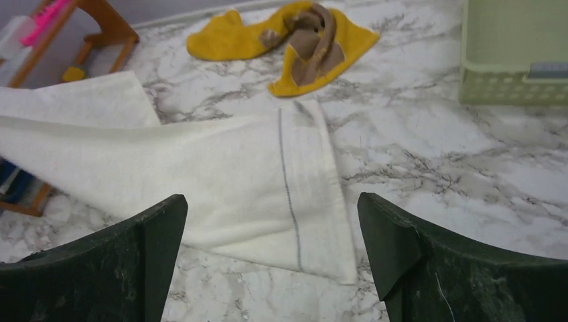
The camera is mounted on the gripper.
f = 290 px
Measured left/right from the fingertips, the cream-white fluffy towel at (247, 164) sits 0.048 m left.
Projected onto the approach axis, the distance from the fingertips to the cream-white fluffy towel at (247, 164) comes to 0.192 m.
